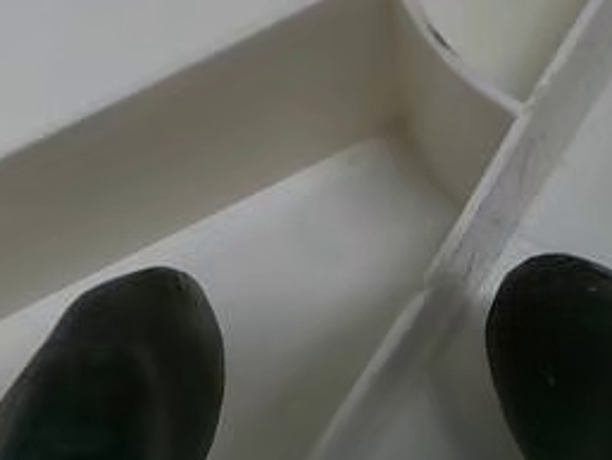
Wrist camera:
Query: Please report the distance between the lens and the thin rib at (465, 239).
A: 210 millimeters
B: 106 millimeters
C: 53 millimeters
D: 27 millimeters
Result: B
Query: how far is the surface at (34, 432) from the surface at (89, 191) in real life
A: 54 millimeters
B: 102 millimeters
Result: A
Query: The thin rib at (465, 239) and the surface at (198, 325): distance?
A: 19 millimeters
B: 57 millimeters
C: 33 millimeters
D: 99 millimeters
Result: C
Query: Where along the depth axis is the surface at (360, 60), counting from the camera?
A: 495 millimeters
B: 1022 millimeters
C: 116 millimeters
D: 240 millimeters
Result: C
